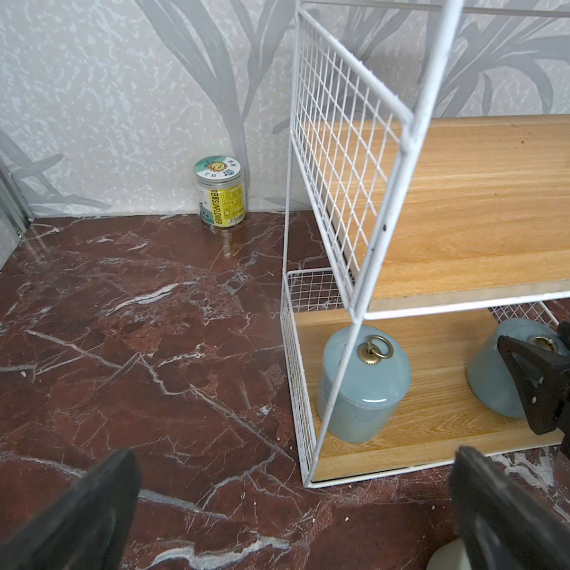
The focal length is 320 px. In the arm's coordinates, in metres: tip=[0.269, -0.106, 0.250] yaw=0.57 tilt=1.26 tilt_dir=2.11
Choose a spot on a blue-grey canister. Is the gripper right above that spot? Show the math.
Blue-grey canister: at (378, 373)
Where the gripper would land: (269, 569)
Error right in the picture ~ 0.087 m
Error up in the picture ~ 0.113 m
Picture right, in the arm's axes = (cos(yaw), sin(yaw)) = (cos(0.57), sin(0.57)) = (0.842, 0.540)
Picture up, in the arm's axes = (-sin(yaw), cos(yaw)) = (-0.540, 0.842)
Move = error right * picture right + error up * picture up = 0.087 * (0.842, 0.540) + 0.113 * (-0.540, 0.842) = (0.012, 0.142) m
Goal = tip + move = (0.269, -0.106) + (0.012, 0.142) = (0.281, 0.036) m
Distance to move = sqrt(0.012**2 + 0.142**2) = 0.143 m
Lined up (within 0.02 m)? 0.143 >= 0.02, so no
